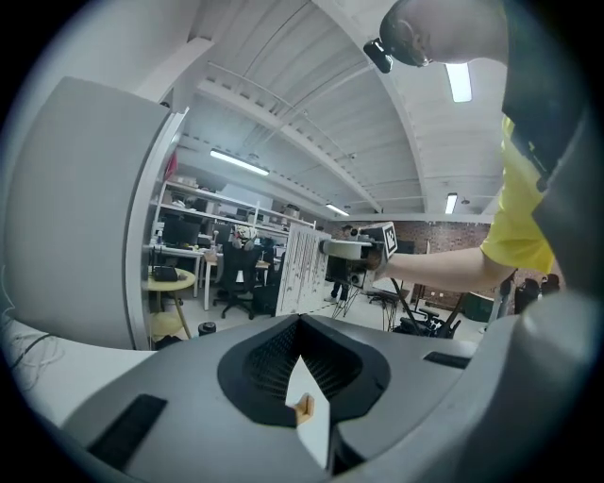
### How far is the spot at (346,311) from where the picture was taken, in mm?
2677

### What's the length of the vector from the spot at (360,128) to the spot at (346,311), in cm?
323

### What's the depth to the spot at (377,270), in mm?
276

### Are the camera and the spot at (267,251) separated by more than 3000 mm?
No

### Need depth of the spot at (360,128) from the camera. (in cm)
167

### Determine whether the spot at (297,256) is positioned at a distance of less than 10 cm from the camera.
No

